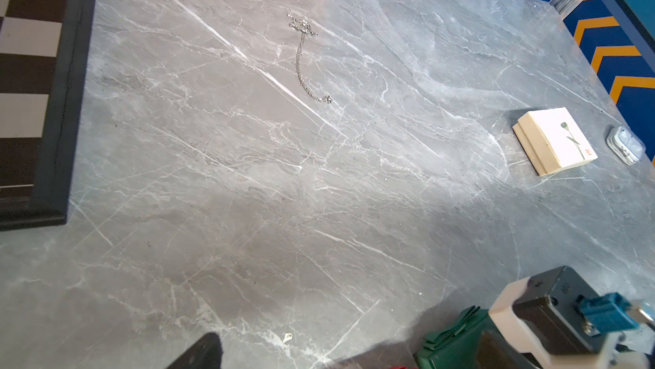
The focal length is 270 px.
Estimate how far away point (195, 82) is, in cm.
28.6
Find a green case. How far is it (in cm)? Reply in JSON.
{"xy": [445, 358], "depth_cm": 22.2}
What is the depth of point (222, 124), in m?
0.277
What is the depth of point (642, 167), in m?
0.491
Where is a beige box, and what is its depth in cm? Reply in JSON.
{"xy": [558, 148], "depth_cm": 37.2}
